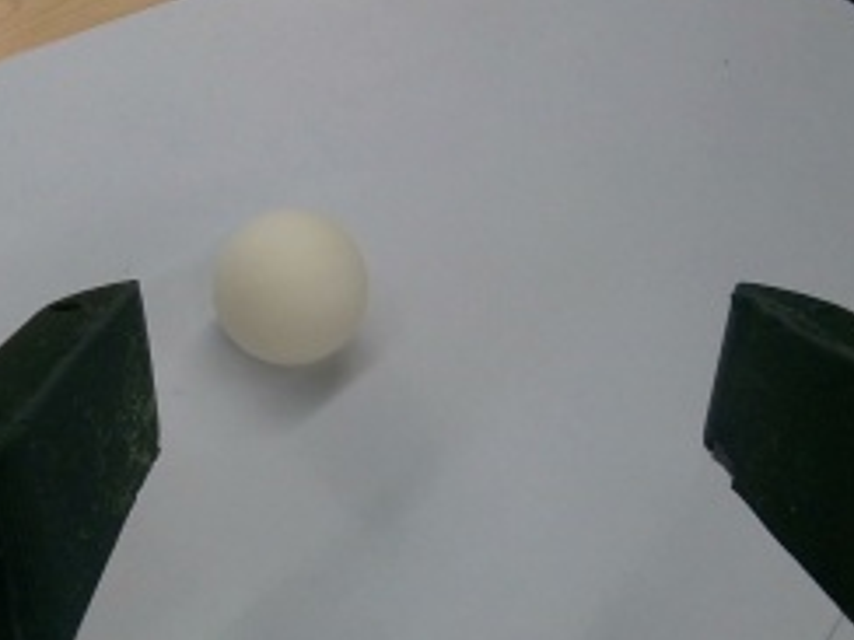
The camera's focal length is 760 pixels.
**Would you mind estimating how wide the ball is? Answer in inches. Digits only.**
1.5

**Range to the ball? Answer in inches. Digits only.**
7.2

